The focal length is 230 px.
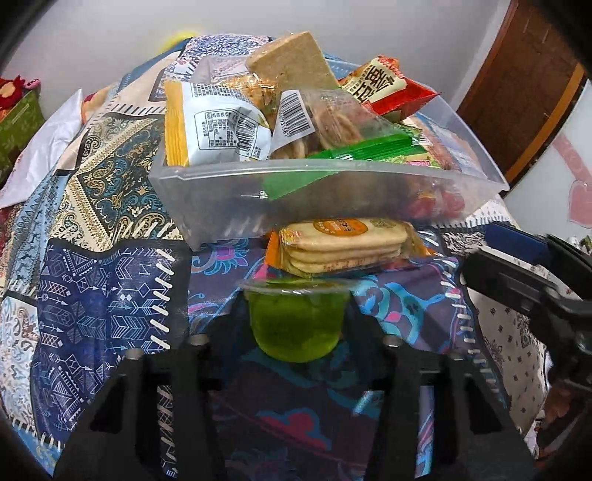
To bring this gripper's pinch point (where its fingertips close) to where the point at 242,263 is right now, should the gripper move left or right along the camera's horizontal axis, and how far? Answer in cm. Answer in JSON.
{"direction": "left", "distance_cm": 3.3}

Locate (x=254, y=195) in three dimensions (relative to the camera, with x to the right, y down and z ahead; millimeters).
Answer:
(-20, -20, 103)

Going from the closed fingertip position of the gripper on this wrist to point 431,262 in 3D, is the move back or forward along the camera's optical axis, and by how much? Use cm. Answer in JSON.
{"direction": "forward", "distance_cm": 1.9}

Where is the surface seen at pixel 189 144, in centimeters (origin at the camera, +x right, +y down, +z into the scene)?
(-4.9, -4.3, 9.1)

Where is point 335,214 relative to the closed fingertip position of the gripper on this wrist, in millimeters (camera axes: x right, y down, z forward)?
(23, -49, 1)

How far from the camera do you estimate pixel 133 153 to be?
18.6cm

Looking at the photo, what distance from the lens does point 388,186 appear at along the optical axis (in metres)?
0.113

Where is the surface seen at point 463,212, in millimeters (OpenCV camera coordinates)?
(153, -25, 167)

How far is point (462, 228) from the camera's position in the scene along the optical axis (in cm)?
18.7

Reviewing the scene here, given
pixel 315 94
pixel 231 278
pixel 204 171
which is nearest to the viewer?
pixel 204 171

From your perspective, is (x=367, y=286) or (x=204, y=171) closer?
(x=204, y=171)

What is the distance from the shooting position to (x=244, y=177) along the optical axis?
9.0cm

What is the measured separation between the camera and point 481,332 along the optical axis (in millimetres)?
123

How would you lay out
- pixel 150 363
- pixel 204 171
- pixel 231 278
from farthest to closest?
pixel 231 278, pixel 204 171, pixel 150 363

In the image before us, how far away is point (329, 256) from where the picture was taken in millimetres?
116

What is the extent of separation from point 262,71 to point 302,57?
0.033 metres

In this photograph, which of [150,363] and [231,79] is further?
[231,79]

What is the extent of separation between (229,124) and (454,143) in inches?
8.66

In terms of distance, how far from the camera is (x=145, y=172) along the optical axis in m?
0.163

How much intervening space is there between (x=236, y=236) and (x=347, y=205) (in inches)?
2.73

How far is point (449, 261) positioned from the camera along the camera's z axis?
151mm

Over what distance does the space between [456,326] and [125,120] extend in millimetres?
389

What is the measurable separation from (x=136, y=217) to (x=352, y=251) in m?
0.154

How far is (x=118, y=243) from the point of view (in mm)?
129

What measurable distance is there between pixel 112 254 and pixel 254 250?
0.112 meters

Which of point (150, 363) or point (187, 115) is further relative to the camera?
point (187, 115)

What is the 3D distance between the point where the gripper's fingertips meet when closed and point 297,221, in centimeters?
4.5
